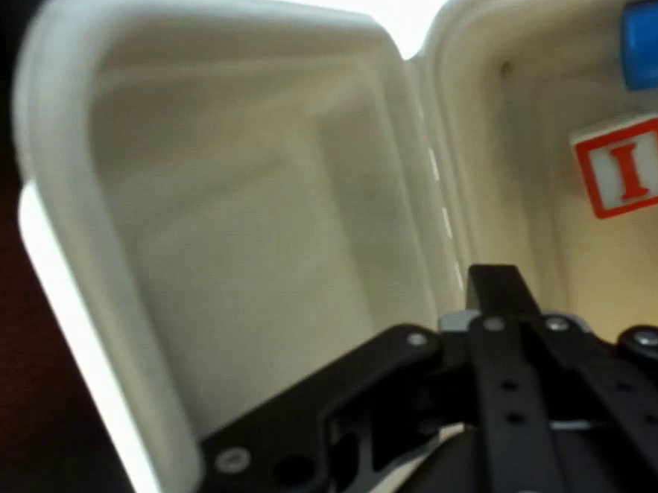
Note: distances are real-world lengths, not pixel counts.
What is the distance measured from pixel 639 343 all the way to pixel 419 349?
4.8 centimetres

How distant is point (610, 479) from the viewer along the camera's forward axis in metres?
0.08

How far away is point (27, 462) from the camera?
90.6cm

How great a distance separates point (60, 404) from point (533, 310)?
96.6cm

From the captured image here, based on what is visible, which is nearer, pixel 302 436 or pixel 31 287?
pixel 302 436

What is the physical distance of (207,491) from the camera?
0.08 m

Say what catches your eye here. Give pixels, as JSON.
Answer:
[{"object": "lid", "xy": [252, 226]}, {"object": "letter block", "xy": [627, 166]}]

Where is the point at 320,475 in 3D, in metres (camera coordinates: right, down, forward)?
(-0.001, 0.037, 0.088)

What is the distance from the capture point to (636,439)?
0.08 m

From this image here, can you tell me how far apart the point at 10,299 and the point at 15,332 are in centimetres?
5.2

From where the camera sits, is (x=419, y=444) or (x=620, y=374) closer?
(x=620, y=374)

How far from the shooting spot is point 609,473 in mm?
80

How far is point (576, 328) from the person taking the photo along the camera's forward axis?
0.12 meters

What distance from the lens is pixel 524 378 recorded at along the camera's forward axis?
0.318 ft

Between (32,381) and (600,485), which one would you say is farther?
(32,381)

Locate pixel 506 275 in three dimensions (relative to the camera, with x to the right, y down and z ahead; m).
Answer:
(0.052, 0.009, 0.157)

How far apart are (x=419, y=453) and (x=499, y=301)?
0.148ft

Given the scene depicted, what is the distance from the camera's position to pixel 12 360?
2.857 feet
